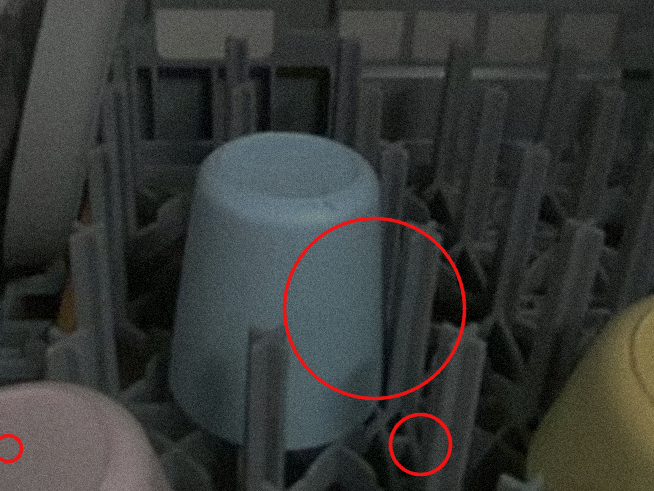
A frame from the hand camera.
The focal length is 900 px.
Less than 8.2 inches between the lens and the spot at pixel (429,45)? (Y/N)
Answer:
N
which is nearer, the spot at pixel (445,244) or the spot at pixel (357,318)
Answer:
spot at pixel (357,318)
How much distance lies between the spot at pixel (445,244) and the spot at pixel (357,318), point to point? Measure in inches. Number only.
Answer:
6.2
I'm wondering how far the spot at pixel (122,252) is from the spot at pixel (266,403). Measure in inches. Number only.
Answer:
5.1
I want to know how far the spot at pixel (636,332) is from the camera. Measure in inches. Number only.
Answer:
9.9
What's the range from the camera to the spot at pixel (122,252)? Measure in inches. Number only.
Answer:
14.1
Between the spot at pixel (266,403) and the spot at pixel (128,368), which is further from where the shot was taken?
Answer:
spot at pixel (128,368)
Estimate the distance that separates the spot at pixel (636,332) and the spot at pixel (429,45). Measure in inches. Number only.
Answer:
10.4
